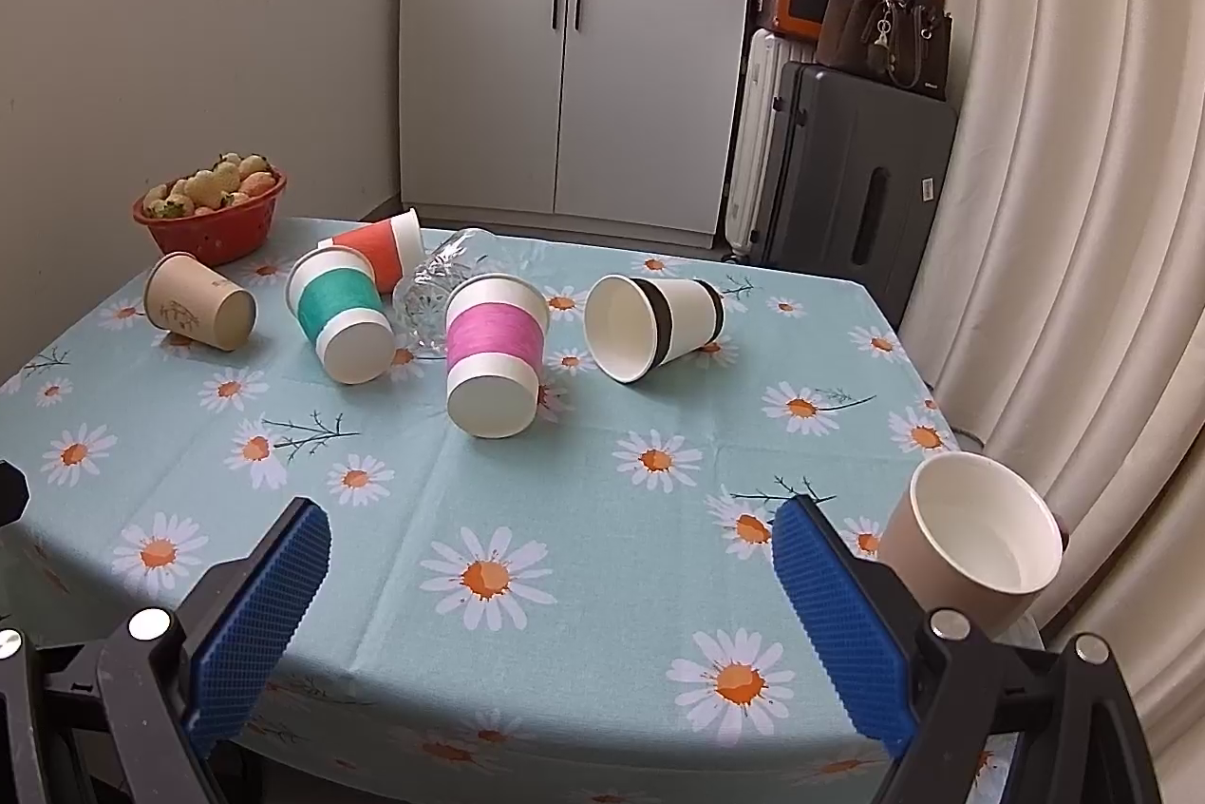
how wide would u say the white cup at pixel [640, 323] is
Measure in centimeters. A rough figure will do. About 6 centimeters.
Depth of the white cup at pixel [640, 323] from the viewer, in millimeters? Its depth is about 397 millimeters.
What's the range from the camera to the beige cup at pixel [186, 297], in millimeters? 403 millimeters.
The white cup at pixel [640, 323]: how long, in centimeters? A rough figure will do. Around 11 centimeters long.
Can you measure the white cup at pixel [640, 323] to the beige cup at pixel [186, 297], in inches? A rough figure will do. That's roughly 14 inches.
